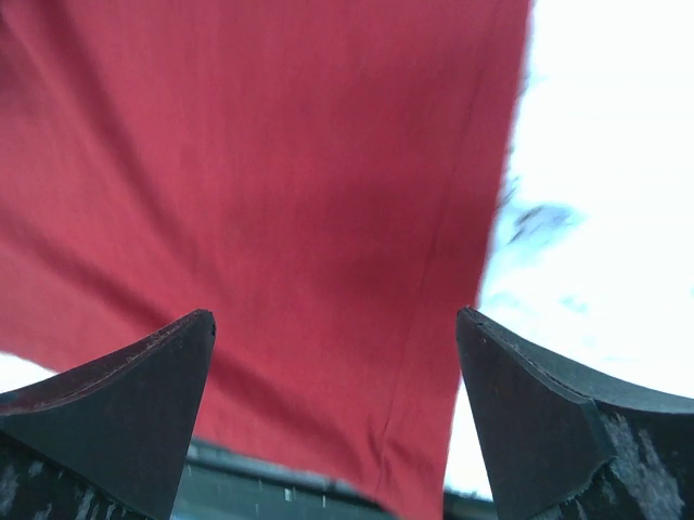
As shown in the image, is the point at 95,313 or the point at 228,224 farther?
the point at 95,313

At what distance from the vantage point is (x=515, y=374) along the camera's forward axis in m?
0.096

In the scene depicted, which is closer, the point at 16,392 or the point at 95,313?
the point at 16,392

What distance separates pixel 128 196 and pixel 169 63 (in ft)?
0.244

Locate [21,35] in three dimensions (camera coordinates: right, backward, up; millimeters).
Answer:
(-156, -200, 108)

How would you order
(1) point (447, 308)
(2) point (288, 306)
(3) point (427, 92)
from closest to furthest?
(3) point (427, 92)
(1) point (447, 308)
(2) point (288, 306)

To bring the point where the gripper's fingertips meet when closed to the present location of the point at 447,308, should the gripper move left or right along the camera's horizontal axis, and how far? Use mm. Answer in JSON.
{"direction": "right", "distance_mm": 49}

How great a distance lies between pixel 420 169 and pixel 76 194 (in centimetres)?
18.9

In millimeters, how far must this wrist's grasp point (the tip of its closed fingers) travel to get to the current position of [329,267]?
52

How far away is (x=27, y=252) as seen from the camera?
10.46 inches

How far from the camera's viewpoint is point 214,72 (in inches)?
6.99

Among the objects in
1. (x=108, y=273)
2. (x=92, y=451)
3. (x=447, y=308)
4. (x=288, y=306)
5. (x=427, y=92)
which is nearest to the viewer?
(x=92, y=451)

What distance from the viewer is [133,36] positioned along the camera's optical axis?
0.597 ft

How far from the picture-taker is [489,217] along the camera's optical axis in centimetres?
16.6

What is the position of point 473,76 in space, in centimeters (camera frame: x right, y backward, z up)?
(4.3, -14.8, 6.5)

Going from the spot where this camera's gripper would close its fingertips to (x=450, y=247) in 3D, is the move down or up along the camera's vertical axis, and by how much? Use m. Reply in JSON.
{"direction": "up", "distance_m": 0.026}

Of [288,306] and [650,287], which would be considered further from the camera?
[288,306]

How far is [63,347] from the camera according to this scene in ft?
0.966

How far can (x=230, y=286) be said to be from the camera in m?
0.223

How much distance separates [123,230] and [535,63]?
21.2cm

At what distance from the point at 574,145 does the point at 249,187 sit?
0.133 meters

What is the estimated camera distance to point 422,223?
17.6 cm

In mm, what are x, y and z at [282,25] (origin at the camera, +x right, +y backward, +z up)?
(-26, -161, 90)

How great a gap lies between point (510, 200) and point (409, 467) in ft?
0.507

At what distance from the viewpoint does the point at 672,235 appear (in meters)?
0.149

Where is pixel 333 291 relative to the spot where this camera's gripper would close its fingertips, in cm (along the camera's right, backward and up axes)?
(-0.2, -5.4, 0.6)

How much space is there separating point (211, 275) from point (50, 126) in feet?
0.371
